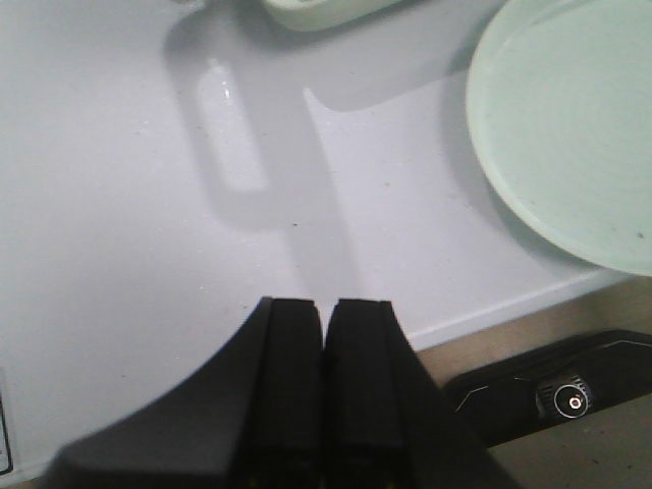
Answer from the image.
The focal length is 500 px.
Is the spot at (202, 463) further away from the camera than the spot at (581, 122)? Answer: No.
Depth estimate for the spot at (359, 381), please. A rough figure will do. Answer: Roughly 84mm.
From where this photo was taken, how far away is the spot at (229, 264)? A rough figure will do. Answer: Around 310mm.
